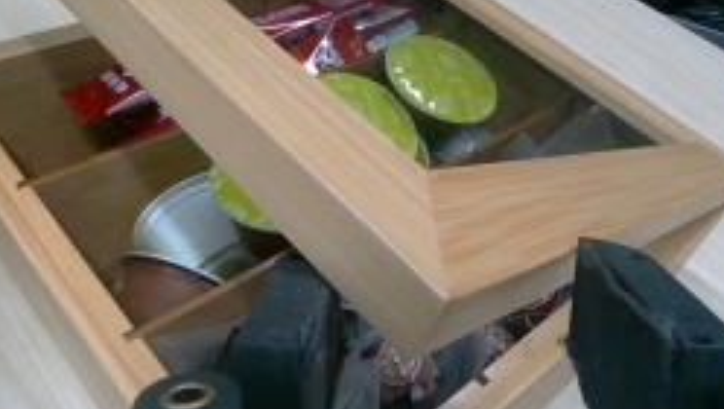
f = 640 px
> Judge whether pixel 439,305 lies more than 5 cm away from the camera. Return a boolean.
true
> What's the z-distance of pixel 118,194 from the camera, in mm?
234 mm
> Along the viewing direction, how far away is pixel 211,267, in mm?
230 mm
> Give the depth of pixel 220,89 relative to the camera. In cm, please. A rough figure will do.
10 cm
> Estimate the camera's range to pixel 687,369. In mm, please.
65 mm
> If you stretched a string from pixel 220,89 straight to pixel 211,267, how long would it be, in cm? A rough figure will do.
14 cm
